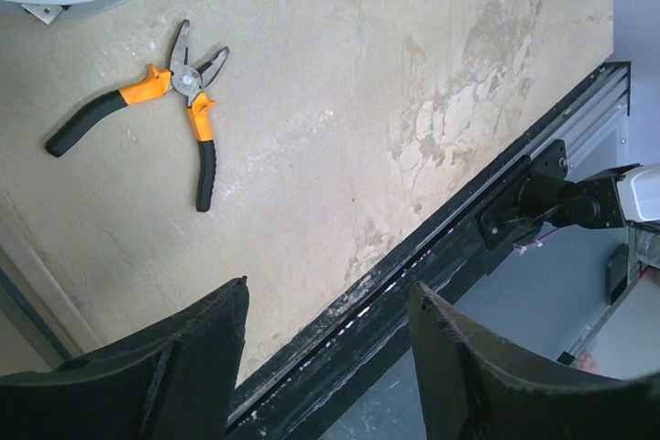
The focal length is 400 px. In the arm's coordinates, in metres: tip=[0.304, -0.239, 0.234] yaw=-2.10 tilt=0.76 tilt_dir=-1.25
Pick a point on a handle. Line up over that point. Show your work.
Handle: pixel (207, 174)
Spot straight below the gripper: (197, 187)
Gap right in the picture ≈ 0.008 m
Gap up in the picture ≈ 0.010 m
Picture right, in the arm's axes = (cos(yaw), sin(yaw)) = (cos(-2.10), sin(-2.10)) = (-0.505, -0.863)
Picture up, in the arm's axes = (-sin(yaw), cos(yaw)) = (0.863, -0.505)
Move = gap right · picture right + gap up · picture up = 0.008 · (-0.505, -0.863) + 0.010 · (0.863, -0.505) = (0.005, -0.012) m
New position = tip + move = (0.304, -0.239) + (0.005, -0.012) = (0.309, -0.251) m
Length of the move = √(0.005² + (-0.012)²) = 0.013 m
Lined up before moving (within 0.02 m)? 0.013 < 0.02, so yes
